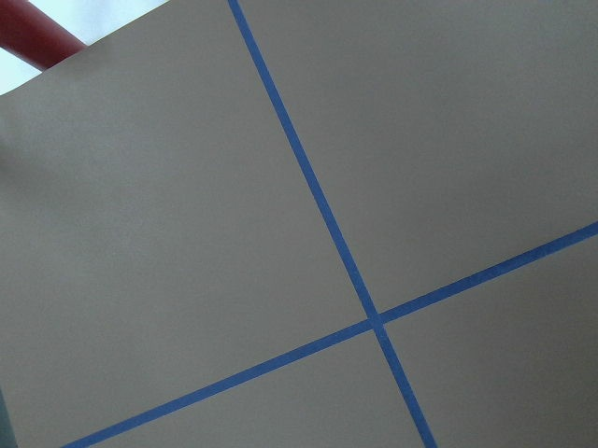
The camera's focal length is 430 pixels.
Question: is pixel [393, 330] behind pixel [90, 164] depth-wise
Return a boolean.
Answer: false

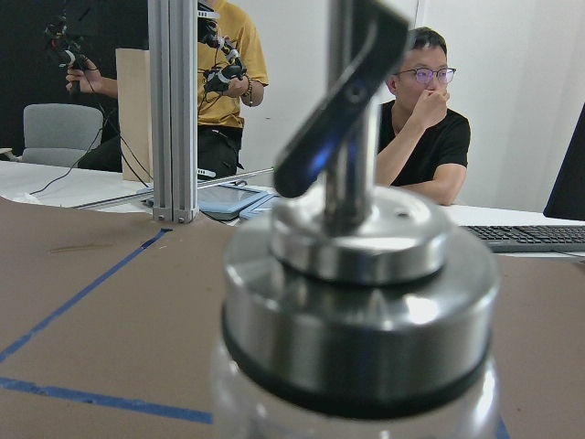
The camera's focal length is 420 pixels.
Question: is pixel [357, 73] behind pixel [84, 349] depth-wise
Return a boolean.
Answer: false

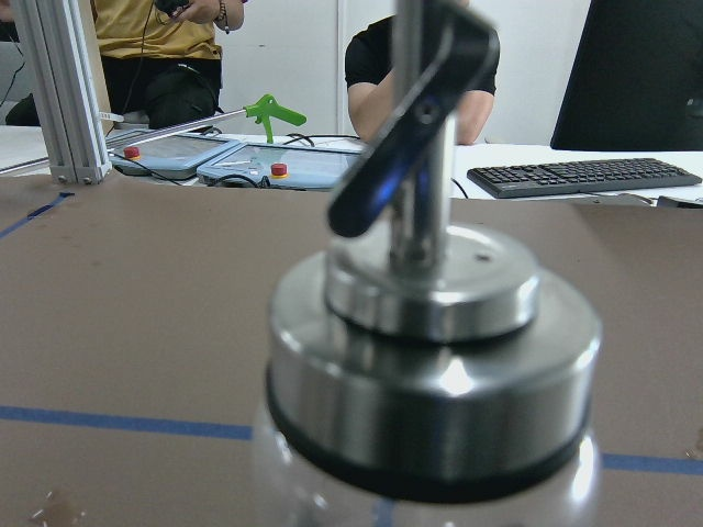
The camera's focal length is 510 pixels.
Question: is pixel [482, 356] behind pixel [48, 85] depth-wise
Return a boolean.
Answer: false

